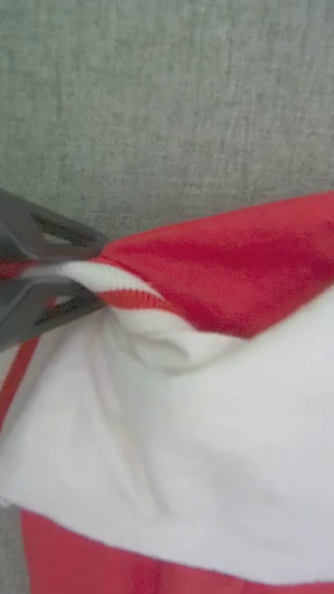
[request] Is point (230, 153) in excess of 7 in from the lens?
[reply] No.
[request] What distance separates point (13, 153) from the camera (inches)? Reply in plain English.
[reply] The camera is 4.0 in from point (13, 153).
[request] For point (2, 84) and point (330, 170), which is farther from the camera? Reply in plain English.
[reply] Point (330, 170) is further.
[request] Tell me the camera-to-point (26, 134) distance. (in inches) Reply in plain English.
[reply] It's about 3.9 in away.
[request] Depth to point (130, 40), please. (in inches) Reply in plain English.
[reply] Estimated at 3.8 in.
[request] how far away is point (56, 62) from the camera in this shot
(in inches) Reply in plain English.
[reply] Approximately 3.7 in.
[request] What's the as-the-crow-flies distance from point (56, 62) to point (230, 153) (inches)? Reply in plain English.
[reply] Around 1.8 in.
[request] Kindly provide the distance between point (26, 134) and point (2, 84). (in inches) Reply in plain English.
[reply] Around 0.4 in.
